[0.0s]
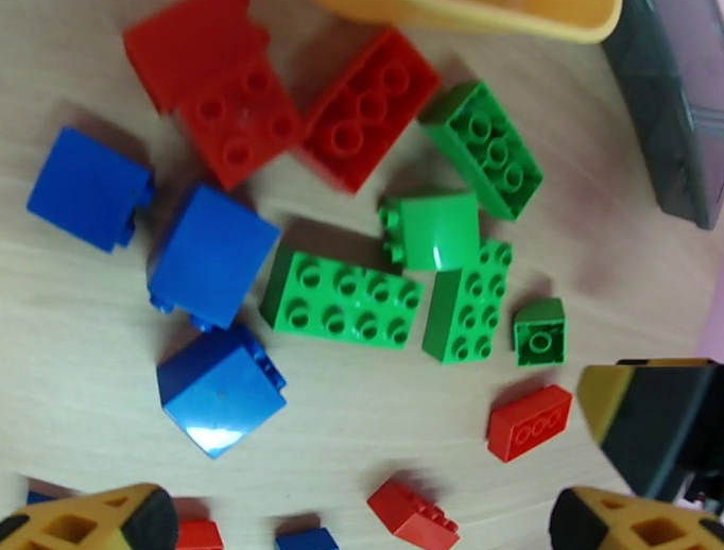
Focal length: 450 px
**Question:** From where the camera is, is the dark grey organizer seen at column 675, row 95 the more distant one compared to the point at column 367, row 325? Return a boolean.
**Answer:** true

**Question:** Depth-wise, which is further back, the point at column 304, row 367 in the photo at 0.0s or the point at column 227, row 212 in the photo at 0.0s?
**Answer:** point at column 304, row 367 in the photo at 0.0s

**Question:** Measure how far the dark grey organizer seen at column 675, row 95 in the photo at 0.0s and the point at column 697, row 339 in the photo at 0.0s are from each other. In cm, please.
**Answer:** 42.4

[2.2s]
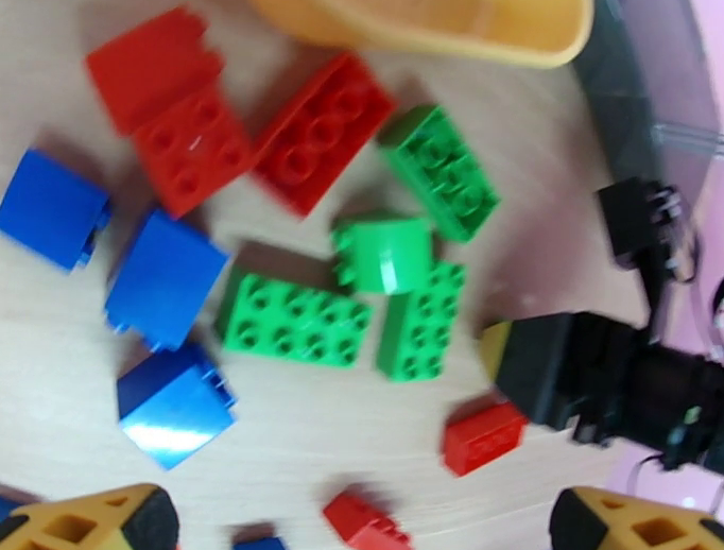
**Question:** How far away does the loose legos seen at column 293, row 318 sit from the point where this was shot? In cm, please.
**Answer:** 17.6

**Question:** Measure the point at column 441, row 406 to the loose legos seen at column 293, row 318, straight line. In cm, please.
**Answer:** 13.8

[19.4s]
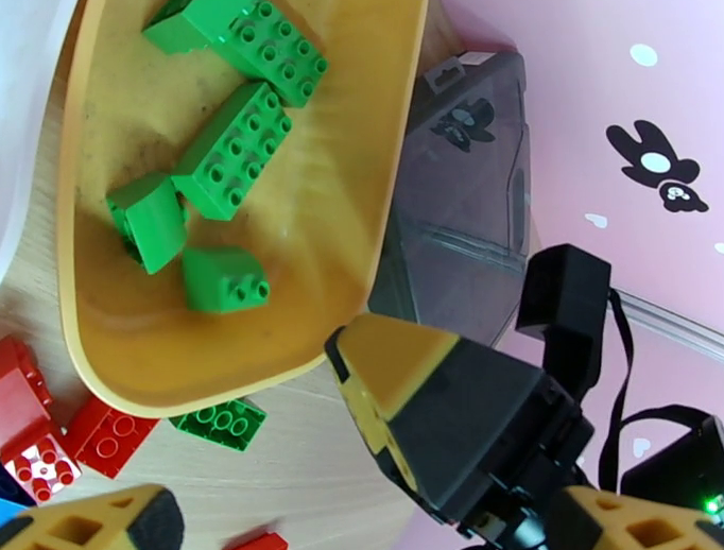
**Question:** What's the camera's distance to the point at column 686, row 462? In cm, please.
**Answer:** 13.9

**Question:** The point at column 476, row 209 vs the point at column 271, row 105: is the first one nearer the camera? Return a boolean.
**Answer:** false

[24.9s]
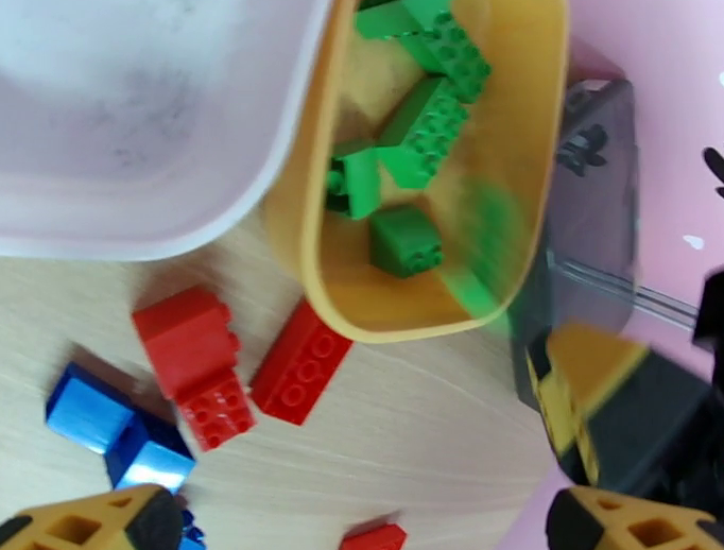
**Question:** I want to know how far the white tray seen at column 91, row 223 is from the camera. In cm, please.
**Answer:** 12.4

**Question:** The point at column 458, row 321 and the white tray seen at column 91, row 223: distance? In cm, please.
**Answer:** 18.1

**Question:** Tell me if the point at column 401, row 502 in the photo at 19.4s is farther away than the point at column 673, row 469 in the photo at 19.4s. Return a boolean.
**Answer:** true

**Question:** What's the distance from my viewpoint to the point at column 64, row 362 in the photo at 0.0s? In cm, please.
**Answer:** 14.6

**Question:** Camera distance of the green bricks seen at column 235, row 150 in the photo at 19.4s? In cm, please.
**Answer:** 19.0

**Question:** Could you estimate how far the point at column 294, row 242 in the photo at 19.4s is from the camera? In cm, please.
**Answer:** 26.3

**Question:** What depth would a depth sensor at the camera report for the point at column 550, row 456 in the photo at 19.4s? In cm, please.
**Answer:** 14.4

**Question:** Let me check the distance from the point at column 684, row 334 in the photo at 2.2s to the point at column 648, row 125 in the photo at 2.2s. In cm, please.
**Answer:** 49.0

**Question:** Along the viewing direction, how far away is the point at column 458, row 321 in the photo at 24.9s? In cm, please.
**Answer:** 23.3

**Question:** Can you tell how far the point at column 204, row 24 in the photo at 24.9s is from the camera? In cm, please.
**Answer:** 16.7

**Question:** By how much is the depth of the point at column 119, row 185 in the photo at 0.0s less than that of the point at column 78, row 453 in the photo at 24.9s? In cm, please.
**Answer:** 5.2

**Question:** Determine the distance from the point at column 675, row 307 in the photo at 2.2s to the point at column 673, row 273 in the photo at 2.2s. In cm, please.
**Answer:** 39.4

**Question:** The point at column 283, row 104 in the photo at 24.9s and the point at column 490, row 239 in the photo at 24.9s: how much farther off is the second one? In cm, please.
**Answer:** 13.7

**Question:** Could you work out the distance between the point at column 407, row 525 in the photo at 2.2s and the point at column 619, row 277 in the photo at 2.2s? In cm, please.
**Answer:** 28.5

